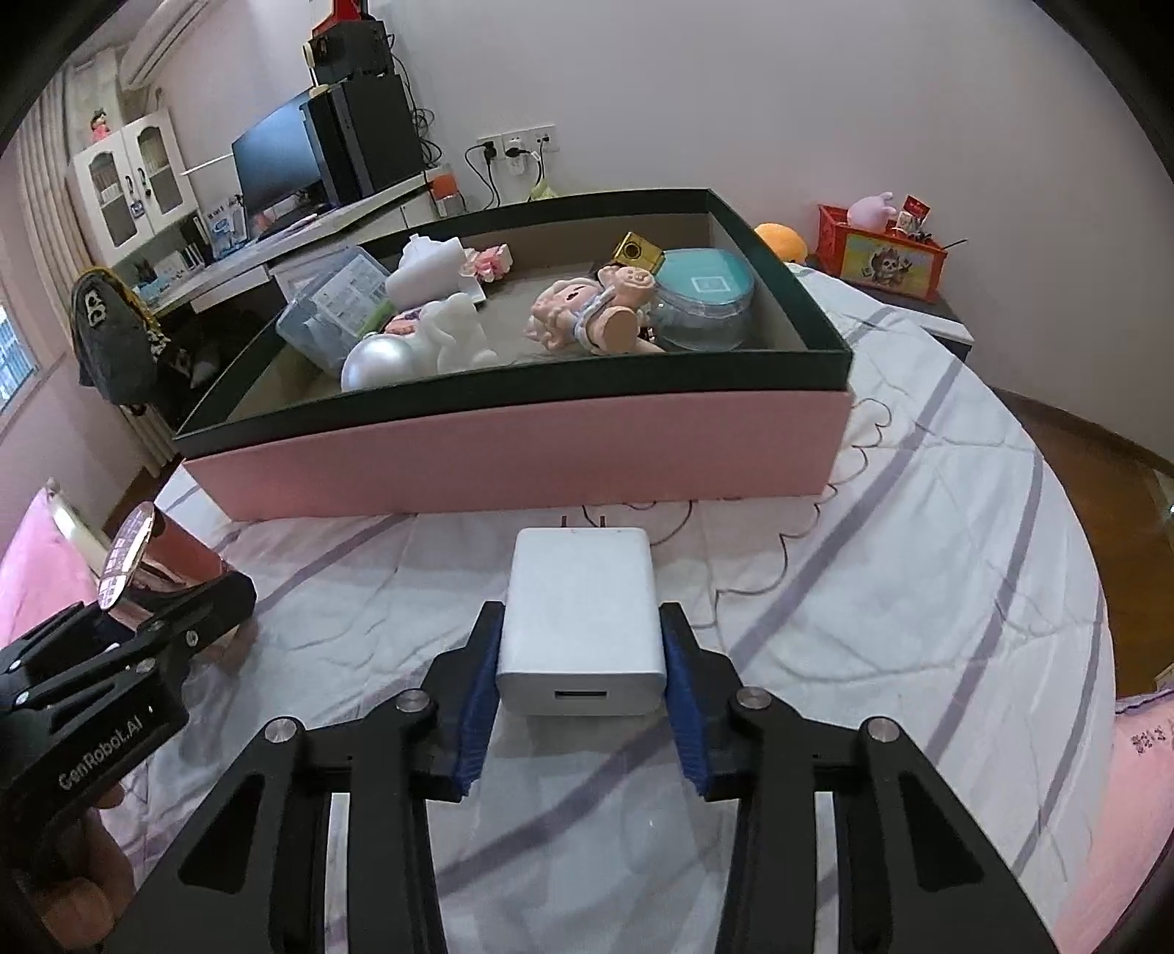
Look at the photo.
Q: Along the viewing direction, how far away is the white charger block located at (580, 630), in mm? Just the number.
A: 106
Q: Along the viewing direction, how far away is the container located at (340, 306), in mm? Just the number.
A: 231
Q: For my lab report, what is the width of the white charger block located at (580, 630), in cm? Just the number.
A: 3.8
